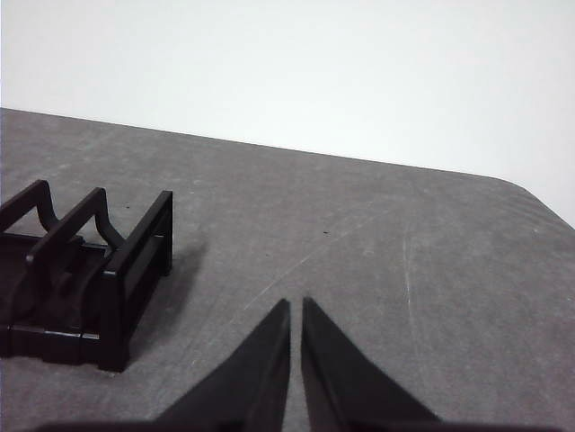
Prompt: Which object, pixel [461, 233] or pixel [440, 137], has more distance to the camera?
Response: pixel [440, 137]

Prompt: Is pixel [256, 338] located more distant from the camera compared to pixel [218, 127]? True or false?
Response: false

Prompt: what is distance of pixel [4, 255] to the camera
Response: 33.9 centimeters

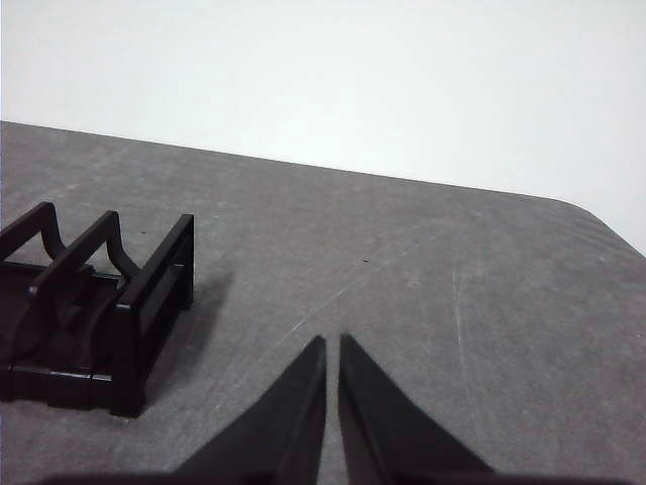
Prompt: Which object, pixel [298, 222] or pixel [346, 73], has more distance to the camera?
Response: pixel [346, 73]

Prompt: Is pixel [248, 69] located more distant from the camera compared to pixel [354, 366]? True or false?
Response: true

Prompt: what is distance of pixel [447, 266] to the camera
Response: 49.1 centimeters

